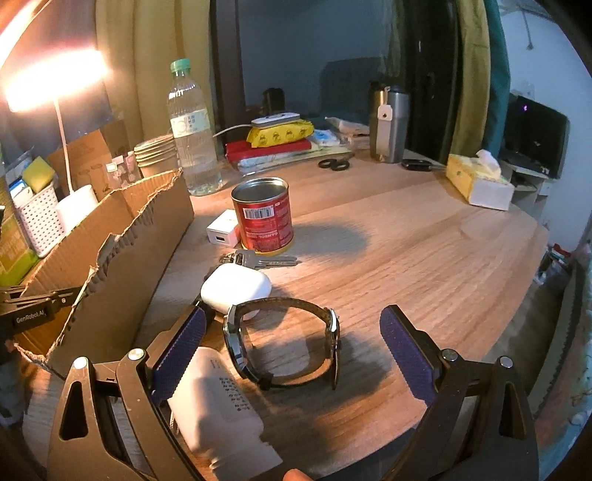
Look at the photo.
First claim: the white pill bottle at (218, 411) is nearer the camera than the red tin can at (265, 218). Second claim: the red tin can at (265, 218) is nearer the camera than the white pill bottle at (218, 411). Which is true, the second claim or the first claim?
the first claim
If the two objects were actually the same size, which would look smaller in the image, the small white charger at (222, 231) or the wristwatch at (283, 344)?
the small white charger
If the wristwatch at (283, 344) and the white pill bottle at (218, 411) swapped places, would the wristwatch at (283, 344) look smaller to the camera afterward?
no
